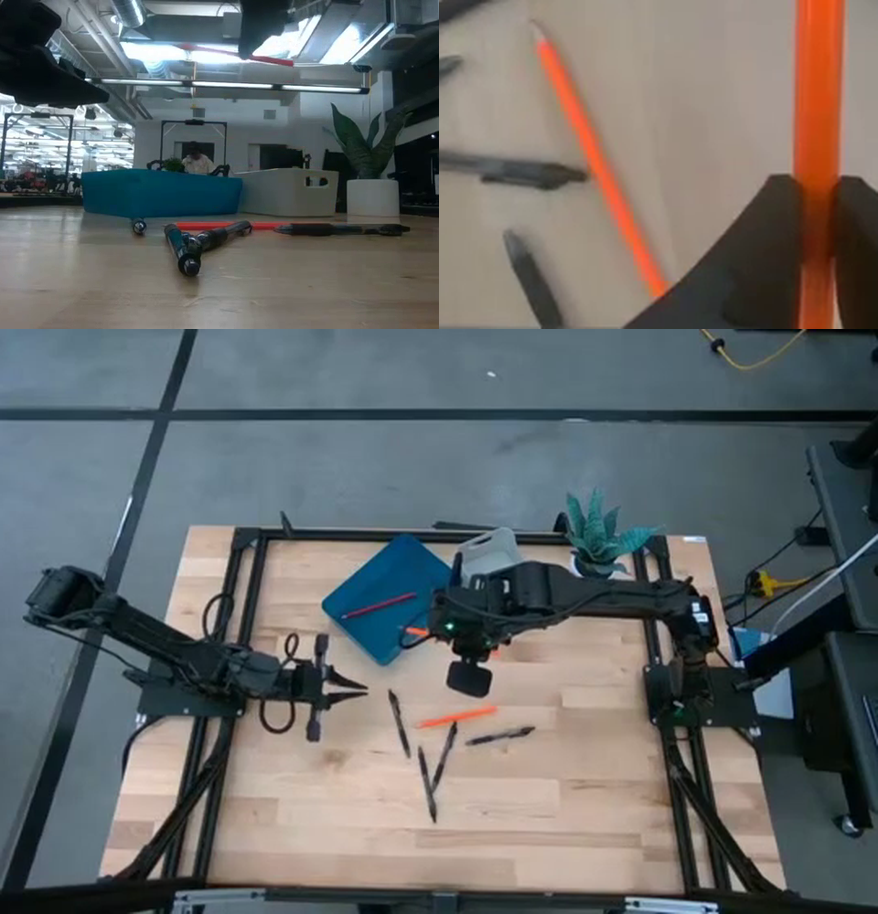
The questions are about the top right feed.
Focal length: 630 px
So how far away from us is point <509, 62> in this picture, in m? around 0.330 m
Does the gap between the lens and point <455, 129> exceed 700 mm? no
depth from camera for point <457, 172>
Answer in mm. around 335 mm
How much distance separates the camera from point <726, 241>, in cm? around 8.0 cm
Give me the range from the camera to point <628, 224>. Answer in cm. around 33.1 cm
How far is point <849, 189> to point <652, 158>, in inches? around 9.2 in
